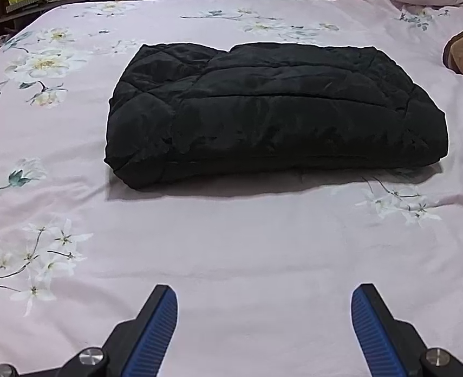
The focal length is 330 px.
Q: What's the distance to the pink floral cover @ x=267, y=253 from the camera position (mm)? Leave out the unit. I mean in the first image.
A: 341
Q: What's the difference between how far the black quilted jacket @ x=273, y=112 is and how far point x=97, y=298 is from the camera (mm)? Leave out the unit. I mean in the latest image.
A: 91
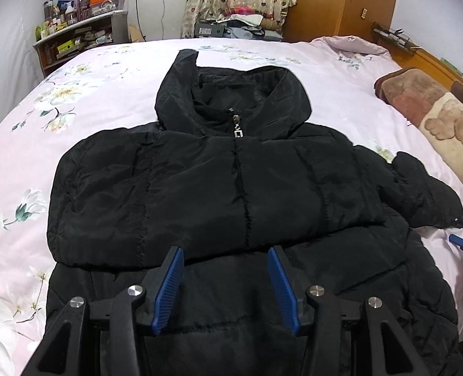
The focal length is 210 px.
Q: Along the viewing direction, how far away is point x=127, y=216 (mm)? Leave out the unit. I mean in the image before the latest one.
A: 368
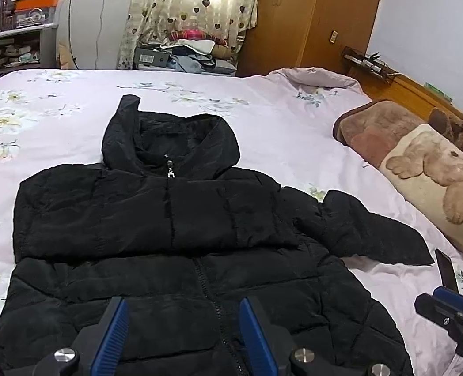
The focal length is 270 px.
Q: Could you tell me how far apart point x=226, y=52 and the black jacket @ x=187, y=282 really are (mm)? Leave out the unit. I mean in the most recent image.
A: 1886
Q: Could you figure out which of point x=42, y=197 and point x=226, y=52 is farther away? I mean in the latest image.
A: point x=226, y=52
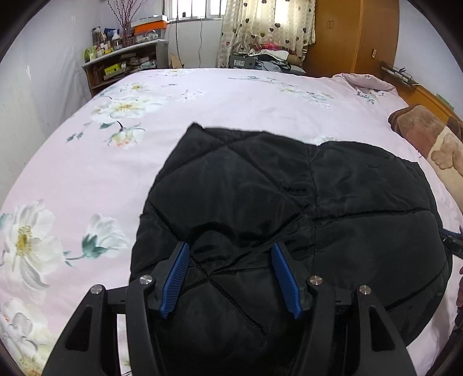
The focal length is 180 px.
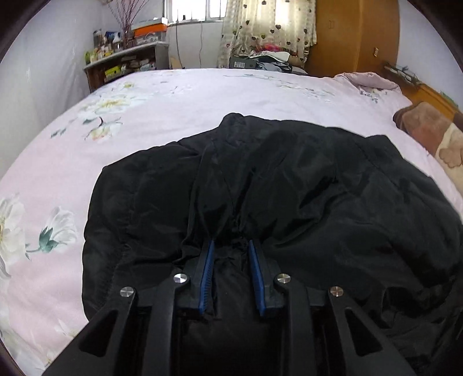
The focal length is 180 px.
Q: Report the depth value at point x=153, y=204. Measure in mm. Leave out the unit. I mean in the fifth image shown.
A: 132
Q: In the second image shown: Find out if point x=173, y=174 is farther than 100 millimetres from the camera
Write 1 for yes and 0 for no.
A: 1
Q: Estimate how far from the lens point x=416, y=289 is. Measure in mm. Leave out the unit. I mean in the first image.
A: 307
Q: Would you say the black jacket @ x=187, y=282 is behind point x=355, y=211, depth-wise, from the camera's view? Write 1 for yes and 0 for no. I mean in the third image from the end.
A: 0
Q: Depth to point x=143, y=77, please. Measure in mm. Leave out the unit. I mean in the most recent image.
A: 568
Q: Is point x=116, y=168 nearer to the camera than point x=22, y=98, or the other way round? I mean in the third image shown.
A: point x=116, y=168
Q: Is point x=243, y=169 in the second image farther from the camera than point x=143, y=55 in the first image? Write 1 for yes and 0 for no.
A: 0
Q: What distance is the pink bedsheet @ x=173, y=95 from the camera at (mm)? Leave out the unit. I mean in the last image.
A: 374
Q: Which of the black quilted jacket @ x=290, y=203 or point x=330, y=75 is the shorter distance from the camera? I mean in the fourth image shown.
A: black quilted jacket @ x=290, y=203
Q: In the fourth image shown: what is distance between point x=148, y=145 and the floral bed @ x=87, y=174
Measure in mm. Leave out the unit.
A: 115
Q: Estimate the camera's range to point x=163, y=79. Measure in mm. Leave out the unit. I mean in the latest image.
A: 541
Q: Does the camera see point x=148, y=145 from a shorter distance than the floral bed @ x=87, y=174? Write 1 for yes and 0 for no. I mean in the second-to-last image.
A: 0
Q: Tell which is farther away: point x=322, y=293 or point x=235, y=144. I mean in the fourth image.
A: point x=235, y=144
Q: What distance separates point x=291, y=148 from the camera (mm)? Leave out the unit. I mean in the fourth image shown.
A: 154
